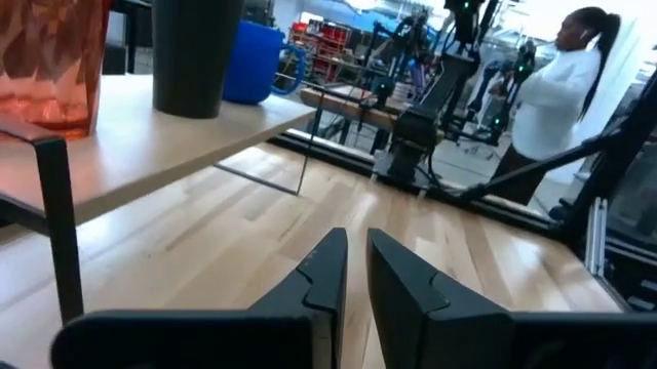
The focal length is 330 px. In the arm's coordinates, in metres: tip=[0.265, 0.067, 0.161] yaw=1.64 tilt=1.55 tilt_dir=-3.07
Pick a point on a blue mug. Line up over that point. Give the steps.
Blue mug: pixel (259, 42)
Spot straight below the gripper: below the picture
Error right in the picture ≈ -0.110 m
Error up in the picture ≈ 0.313 m
Picture right, in the arm's axes = (cos(yaw), sin(yaw)) = (cos(1.64), sin(1.64)) = (-0.069, 0.998)
Picture up, in the arm's axes = (-sin(yaw), cos(yaw)) = (-0.998, -0.069)
Move = error right × picture right + error up × picture up = -0.110 × (-0.069, 0.998) + 0.313 × (-0.998, -0.069) = (-0.305, -0.131) m
New position = tip + move = (0.265, 0.067) + (-0.305, -0.131) = (-0.040, -0.064) m
Distance to move = √((-0.305)² + (-0.131)²) = 0.332 m
Already lined up (within 0.02 m)? 0.332 ≥ 0.02, so no
